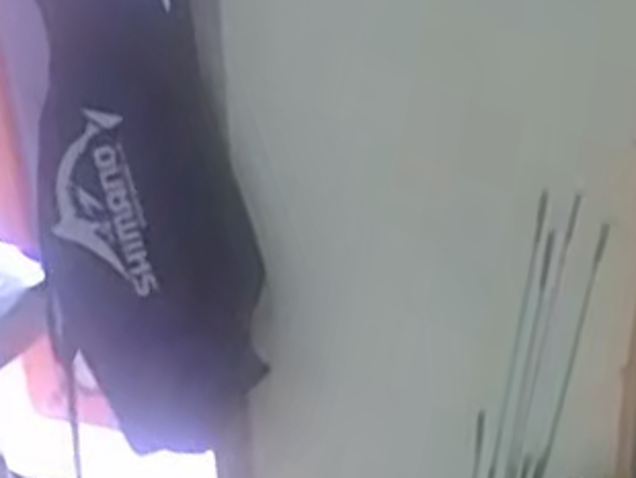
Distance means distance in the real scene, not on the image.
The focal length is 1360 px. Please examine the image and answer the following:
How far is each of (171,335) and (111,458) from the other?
0.43 metres

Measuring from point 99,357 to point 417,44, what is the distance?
19.39 inches

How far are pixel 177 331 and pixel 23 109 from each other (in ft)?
1.41

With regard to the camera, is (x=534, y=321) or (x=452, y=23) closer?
(x=534, y=321)

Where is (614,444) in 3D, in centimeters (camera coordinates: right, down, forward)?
(26.6, 18.4, 121.7)

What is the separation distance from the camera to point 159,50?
1.28 m

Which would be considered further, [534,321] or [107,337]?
[107,337]

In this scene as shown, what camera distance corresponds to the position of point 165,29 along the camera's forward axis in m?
1.27

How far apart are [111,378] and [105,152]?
20.0 cm

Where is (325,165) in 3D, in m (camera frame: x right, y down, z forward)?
(0.009, -0.094, 1.731)

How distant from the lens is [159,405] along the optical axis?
1218 millimetres

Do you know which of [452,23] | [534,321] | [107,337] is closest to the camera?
[534,321]

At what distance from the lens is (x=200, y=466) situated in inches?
60.88

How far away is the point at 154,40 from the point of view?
127.5 centimetres

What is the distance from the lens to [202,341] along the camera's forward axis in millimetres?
1245

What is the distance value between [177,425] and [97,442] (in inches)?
15.43

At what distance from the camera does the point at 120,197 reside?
119.7cm

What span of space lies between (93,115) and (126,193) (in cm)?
7.3

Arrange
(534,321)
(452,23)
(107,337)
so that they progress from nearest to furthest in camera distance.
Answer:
1. (534,321)
2. (107,337)
3. (452,23)

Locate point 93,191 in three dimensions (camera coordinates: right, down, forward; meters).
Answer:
(-0.197, -0.042, 1.205)

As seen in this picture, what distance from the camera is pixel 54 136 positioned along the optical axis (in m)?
1.24

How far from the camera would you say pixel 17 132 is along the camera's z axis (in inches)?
61.52
